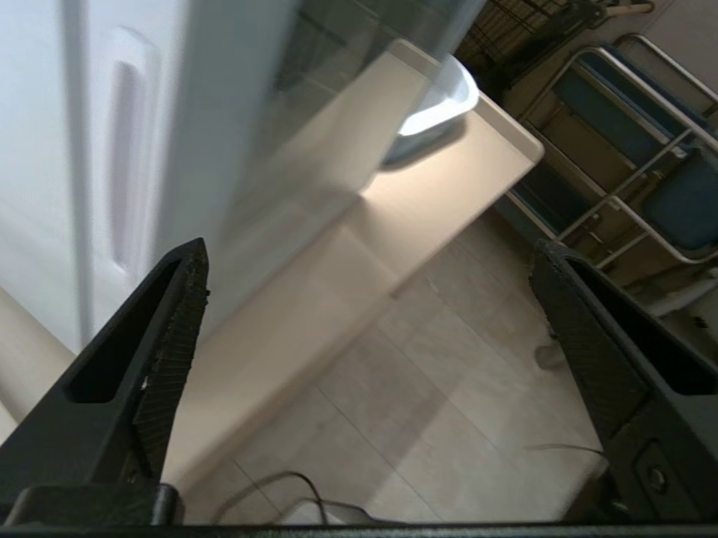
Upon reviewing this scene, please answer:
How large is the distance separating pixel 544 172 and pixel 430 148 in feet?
4.05

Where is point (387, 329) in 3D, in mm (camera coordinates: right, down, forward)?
(91, 203, 1650)

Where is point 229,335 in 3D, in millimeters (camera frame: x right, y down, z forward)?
(-119, 61, 441)

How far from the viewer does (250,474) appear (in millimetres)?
1206

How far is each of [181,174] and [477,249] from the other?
1984mm

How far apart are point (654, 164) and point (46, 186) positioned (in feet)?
5.67

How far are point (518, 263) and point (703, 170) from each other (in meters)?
0.80

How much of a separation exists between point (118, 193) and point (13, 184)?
9.7 centimetres

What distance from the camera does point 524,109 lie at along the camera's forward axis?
5.769 ft

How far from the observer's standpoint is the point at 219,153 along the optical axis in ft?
0.71

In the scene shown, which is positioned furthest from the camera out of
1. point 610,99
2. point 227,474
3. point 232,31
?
point 610,99

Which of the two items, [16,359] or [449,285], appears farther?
[449,285]

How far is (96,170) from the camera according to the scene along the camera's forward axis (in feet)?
0.67

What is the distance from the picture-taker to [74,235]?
24.4 centimetres

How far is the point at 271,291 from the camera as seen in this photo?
0.49 meters

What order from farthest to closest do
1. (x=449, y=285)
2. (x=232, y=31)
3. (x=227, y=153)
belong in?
1. (x=449, y=285)
2. (x=227, y=153)
3. (x=232, y=31)

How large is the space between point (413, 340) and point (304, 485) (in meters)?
0.62

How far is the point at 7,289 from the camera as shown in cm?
36.9

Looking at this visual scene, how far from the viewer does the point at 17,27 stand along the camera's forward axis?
0.17 meters

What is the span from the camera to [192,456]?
1.217 ft

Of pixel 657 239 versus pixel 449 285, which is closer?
pixel 657 239

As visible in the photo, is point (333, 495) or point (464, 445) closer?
point (333, 495)

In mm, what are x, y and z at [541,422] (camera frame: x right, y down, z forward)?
(641, 547, 1772)
